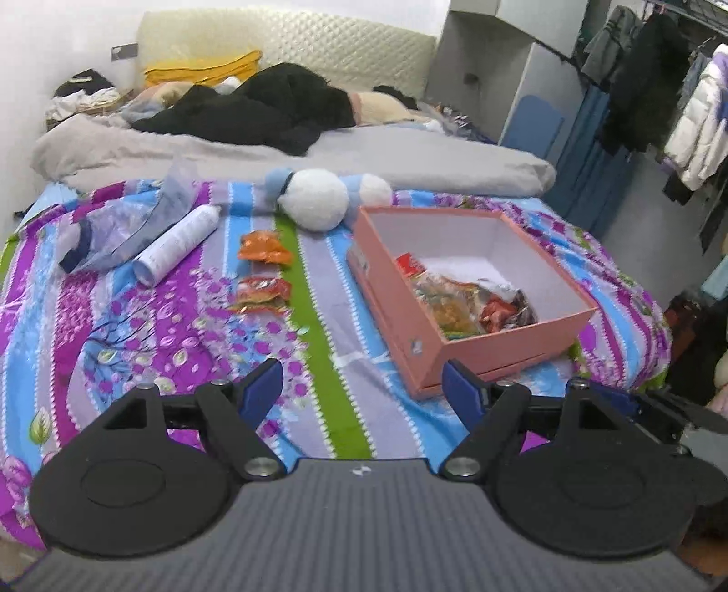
Depth comparison of the spot at (353, 332) and the spot at (628, 231): the farther is the spot at (628, 231).
Taking the spot at (469, 469) as the reference, the spot at (587, 87) is farther away by 1.77 meters.
Checking the spot at (123, 381) against the spot at (495, 58), the one with less depth is the spot at (123, 381).
Measured point to point, the spot at (628, 231) and the spot at (495, 58) are 1.57 meters apart.
The distance between the lens and the spot at (244, 17) is 1.34 meters.
The spot at (353, 332) and the spot at (244, 17) sit about 1.87 meters from each other.
The real-world distance between the spot at (123, 381) and the spot at (587, 87) is approximately 2.98 meters.
